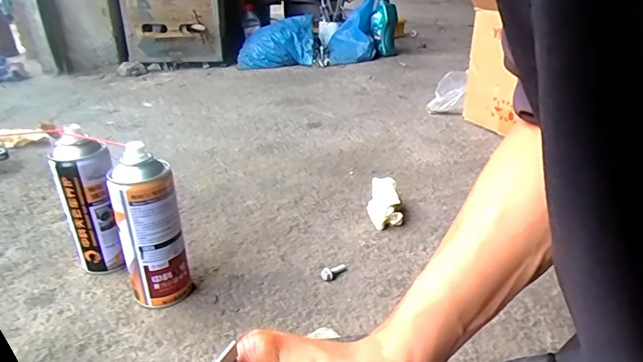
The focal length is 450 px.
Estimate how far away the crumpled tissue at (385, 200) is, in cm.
68.7
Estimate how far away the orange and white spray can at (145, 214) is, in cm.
49.7
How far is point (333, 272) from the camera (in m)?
0.565
